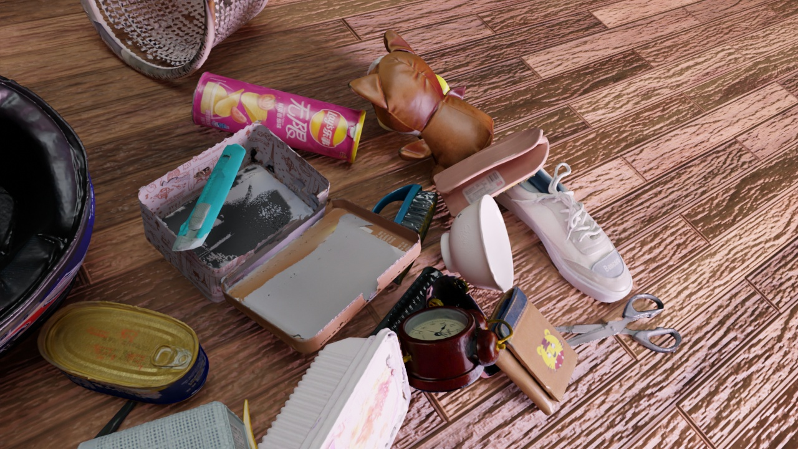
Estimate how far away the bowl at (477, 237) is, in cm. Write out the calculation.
Opposite edges: (486, 195), (486, 289)
True size parallel to the image plane ≈ 11.2 cm
Apparent size = 289 − 195 = 94 px
Focal length ≈ 570 px
Depth = focal length × true size / apparent size = 570 × 11.2 / 94 = 67.9 cm
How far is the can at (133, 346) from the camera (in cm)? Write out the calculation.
Opposite edges: (41, 329), (208, 372)
True size parallel to the image plane ≈ 15.8 cm
Apparent size = √((208 − 41)² + (372 − 329)²) = 172 px
Depth = focal length × true size / apparent size = 570 × 15.8 / 172 = 52.4 cm
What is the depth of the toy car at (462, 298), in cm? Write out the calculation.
Opposite edges: (432, 283), (500, 371)
True size parallel to the image plane ≈ 12.3 cm
Apparent size = √((500 − 432)² + (371 − 283)²) = 111 px
Depth = focal length × true size / apparent size = 570 × 12.3 / 111 = 63.2 cm
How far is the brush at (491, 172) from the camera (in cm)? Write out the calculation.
Opposite edges: (441, 197), (548, 141)
True size parallel to the image plane ≈ 14.7 cm
Apparent size = √((548 − 441)² + (197 − 141)²) = 121 px
Depth = focal length × true size / apparent size = 570 × 14.7 / 121 = 69.2 cm
